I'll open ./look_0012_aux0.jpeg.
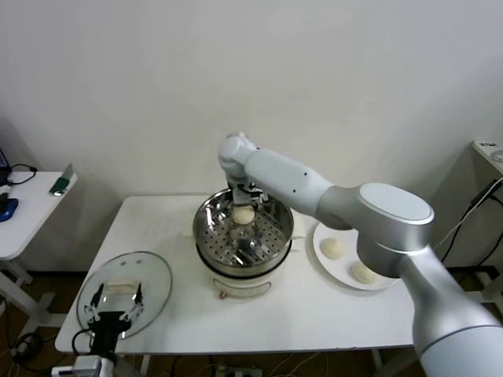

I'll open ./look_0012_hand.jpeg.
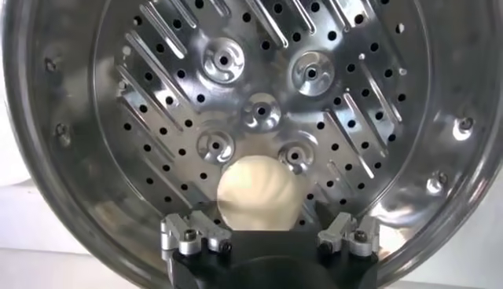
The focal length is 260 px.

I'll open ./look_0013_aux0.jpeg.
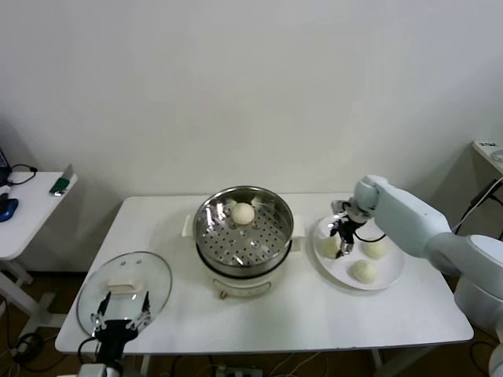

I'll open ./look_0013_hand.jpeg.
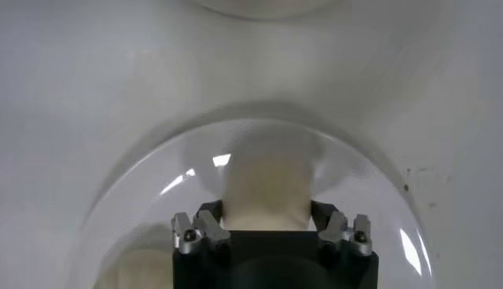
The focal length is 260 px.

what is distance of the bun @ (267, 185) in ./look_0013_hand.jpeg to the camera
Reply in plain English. That's 23.2 centimetres.
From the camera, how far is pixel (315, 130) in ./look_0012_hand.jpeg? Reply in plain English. Maybe 22.6 centimetres.
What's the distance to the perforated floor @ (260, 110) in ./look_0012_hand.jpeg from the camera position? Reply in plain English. Estimated at 22.1 centimetres.
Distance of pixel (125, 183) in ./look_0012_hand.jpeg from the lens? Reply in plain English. Depth: 23.6 centimetres.
